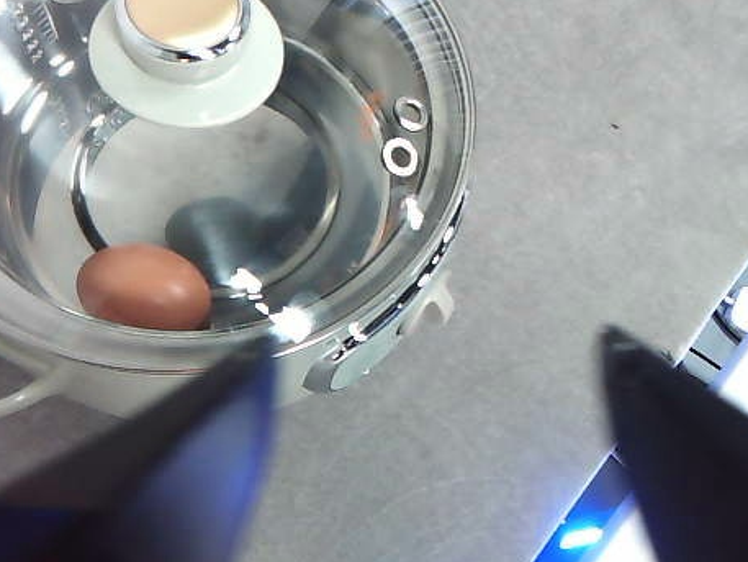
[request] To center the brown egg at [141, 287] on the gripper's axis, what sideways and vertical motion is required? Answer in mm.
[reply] Shift 127 millimeters left and 75 millimeters down.
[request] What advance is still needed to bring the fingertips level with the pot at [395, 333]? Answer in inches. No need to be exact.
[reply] 7 inches forward.
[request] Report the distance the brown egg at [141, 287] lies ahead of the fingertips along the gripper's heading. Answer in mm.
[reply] 173 millimeters forward.
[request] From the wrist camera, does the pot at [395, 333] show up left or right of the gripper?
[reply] Left, as far as I can tell.
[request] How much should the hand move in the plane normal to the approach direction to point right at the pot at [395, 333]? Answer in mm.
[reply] It's 20 millimeters left and 105 millimeters down in the gripper's frame.
